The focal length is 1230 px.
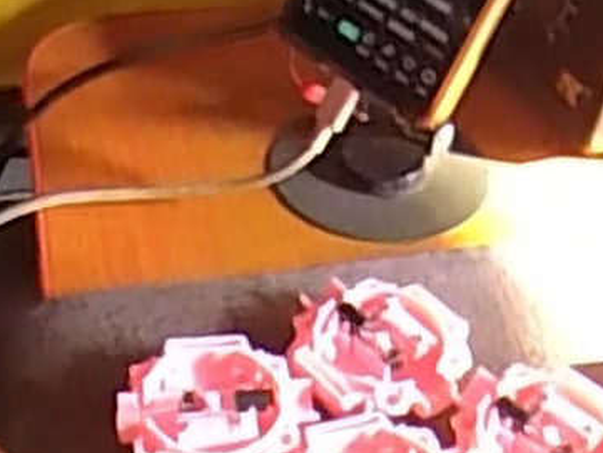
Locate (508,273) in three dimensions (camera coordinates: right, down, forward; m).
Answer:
(0.072, 0.016, 0.425)

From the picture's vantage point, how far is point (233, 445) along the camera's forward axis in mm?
342

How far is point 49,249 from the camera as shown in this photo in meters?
0.44

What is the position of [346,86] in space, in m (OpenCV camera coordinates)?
(0.015, -0.048, 0.419)

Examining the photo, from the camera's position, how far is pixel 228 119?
49.5 cm

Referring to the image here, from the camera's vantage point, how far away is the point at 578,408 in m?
0.36

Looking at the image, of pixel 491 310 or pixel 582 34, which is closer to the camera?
pixel 491 310

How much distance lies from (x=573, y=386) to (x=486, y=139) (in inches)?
5.65

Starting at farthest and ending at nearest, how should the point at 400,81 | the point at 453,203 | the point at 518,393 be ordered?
1. the point at 453,203
2. the point at 400,81
3. the point at 518,393

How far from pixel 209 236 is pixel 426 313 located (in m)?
0.09

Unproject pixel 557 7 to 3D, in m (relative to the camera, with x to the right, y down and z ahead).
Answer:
(0.099, -0.084, 0.473)

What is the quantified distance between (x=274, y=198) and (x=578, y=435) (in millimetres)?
143

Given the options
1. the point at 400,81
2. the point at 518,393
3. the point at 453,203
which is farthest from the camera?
the point at 453,203

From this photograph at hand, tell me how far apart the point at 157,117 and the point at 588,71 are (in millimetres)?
168

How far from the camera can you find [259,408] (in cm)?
35.3

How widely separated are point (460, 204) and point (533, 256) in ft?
0.12

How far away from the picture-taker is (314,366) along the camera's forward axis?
372 mm

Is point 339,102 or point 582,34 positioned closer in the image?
point 339,102

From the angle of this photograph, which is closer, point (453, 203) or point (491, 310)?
point (491, 310)

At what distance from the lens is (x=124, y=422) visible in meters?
0.35

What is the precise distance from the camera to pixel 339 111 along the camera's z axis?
42.1 centimetres

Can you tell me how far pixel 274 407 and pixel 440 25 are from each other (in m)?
0.13

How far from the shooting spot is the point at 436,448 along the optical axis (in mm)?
348
